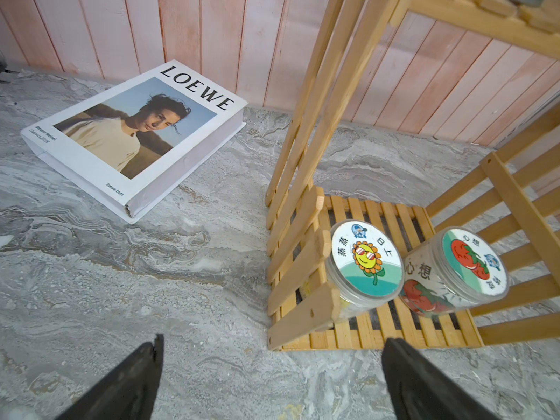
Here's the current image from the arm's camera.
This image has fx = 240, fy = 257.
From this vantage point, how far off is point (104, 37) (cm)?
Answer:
40.6 cm
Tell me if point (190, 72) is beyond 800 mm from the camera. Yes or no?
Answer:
no
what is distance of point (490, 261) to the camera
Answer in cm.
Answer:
26.8 cm
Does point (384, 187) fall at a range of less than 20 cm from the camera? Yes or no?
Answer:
no
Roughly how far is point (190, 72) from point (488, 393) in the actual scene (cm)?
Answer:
63.2 cm
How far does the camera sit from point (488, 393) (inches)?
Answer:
11.9 in
